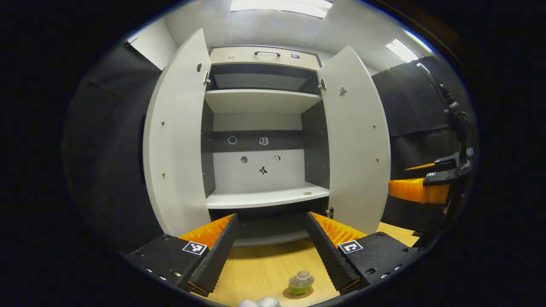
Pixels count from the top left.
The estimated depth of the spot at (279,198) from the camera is 18 in.
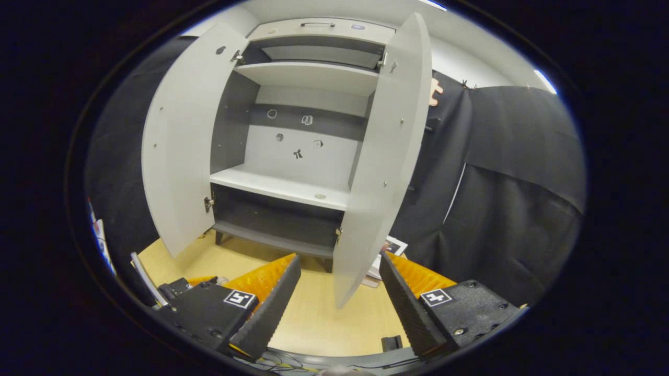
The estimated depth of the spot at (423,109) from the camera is 6 in.
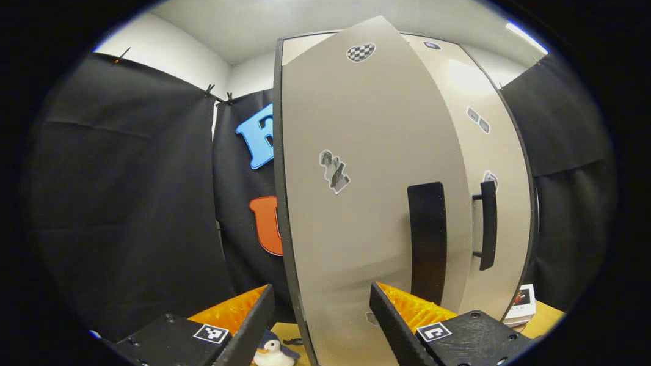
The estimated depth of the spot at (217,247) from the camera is 31 in.
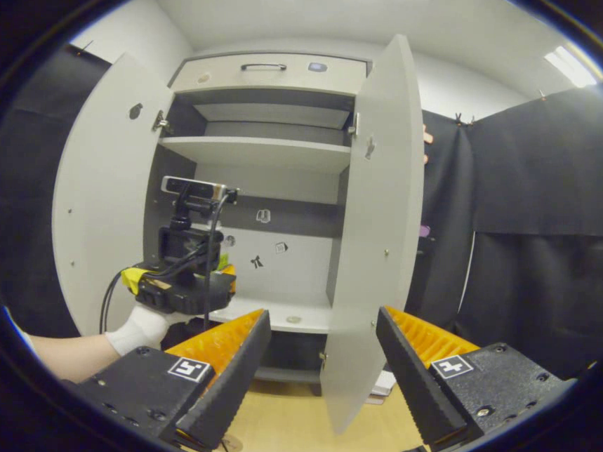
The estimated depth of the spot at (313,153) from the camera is 19 in.
